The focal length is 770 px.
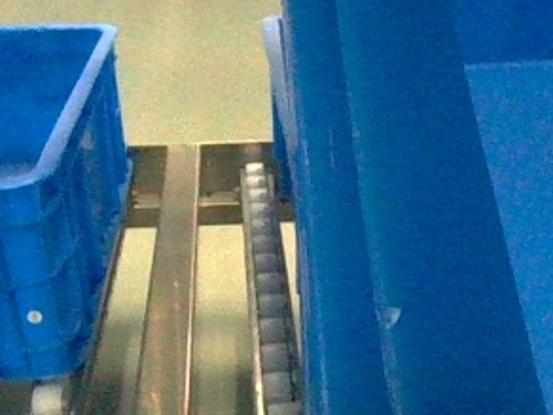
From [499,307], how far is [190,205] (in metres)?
0.755

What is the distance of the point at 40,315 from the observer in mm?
547

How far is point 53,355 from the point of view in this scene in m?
0.564

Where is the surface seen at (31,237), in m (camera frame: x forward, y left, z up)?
(0.518, 0.162, -0.021)

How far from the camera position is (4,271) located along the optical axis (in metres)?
0.527

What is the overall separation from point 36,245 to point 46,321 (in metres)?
0.063

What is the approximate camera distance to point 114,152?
0.817 m

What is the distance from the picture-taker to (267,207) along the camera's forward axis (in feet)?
2.355

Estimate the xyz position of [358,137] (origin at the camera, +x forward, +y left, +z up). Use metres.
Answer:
(0.093, -0.010, 0.008)

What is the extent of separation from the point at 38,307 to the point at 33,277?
27 mm

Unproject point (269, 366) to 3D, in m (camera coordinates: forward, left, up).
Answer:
(0.531, 0.004, -0.112)

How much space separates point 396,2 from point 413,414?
58 mm

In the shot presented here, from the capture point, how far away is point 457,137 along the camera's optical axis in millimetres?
91

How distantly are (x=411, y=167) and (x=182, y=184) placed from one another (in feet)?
2.563

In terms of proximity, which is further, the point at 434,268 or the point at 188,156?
the point at 188,156

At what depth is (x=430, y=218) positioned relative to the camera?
3.30 inches

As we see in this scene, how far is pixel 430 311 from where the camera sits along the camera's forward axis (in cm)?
7.7

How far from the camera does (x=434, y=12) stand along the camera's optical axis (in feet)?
0.344
